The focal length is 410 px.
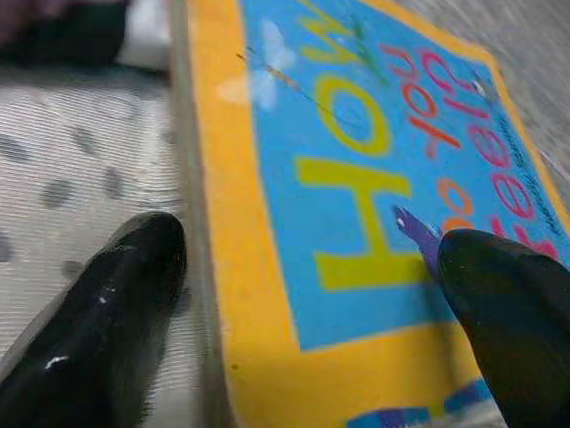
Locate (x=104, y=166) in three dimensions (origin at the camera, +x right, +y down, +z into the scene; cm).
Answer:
(-4.7, -1.2, 10.5)

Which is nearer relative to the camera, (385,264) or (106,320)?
(106,320)

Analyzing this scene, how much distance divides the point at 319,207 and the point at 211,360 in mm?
45

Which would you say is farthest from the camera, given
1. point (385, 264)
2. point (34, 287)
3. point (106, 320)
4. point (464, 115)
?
point (464, 115)

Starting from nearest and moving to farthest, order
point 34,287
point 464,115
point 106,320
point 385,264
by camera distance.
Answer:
point 106,320
point 34,287
point 385,264
point 464,115

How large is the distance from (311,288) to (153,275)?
0.110 ft

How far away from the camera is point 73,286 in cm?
6.8

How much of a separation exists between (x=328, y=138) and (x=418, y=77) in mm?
74

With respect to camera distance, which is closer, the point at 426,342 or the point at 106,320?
the point at 106,320

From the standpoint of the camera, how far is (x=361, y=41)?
0.493 ft

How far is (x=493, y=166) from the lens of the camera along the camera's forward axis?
168 millimetres

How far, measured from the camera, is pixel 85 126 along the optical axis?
0.348 feet

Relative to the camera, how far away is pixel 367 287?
0.099 metres

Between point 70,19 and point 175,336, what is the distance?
77 millimetres

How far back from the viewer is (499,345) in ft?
0.254

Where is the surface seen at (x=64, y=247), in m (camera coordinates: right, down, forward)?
(-0.050, 0.008, 0.091)

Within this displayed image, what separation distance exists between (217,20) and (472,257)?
0.088 m

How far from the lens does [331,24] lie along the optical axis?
14.2 centimetres

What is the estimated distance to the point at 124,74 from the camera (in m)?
0.118

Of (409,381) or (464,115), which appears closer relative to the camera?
(409,381)

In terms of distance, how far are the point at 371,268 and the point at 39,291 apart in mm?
75

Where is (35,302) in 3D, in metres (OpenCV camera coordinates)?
(-0.051, 0.018, 0.083)

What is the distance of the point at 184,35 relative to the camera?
102mm
